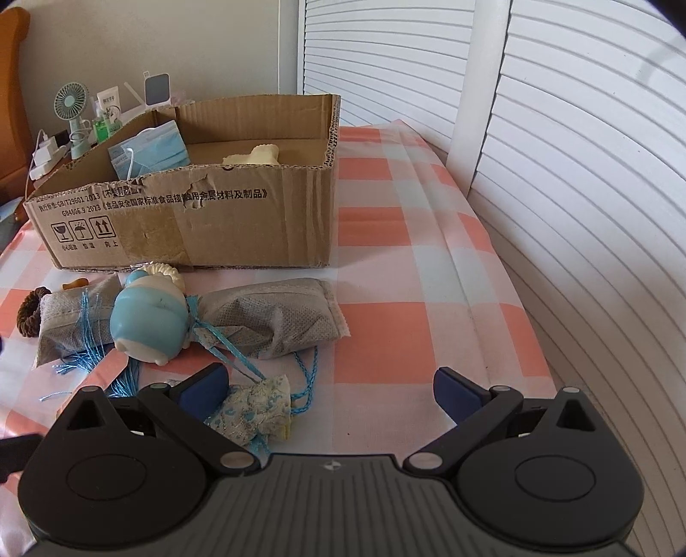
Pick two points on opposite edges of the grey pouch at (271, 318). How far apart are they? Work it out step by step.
Real span ≈ 6.3 cm
Edge pixels: (219, 329), (338, 305)
Span in the image = sqrt((338 - 219)^2 + (329 - 305)^2) = 121 px
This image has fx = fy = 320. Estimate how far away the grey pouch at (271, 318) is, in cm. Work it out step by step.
Distance from the camera = focal length * real span / span in the image = 320 * 6.3 / 121 = 16.7 cm
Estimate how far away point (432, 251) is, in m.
0.229
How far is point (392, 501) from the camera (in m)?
0.050
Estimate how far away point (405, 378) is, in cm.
15.8
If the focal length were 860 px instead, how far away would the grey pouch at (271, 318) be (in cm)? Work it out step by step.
Distance from the camera = focal length * real span / span in the image = 860 * 6.3 / 121 = 44.8 cm
